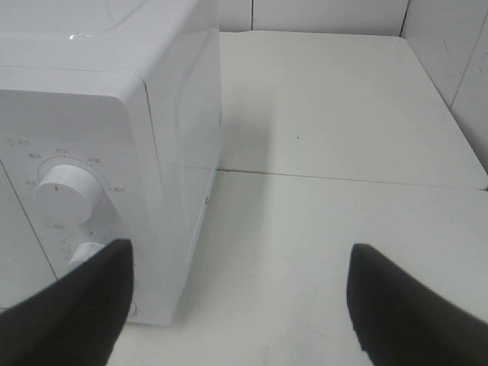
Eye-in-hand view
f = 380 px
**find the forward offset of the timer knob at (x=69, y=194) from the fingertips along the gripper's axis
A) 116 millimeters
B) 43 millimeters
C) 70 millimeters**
A

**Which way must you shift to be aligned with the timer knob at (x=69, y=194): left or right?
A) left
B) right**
A

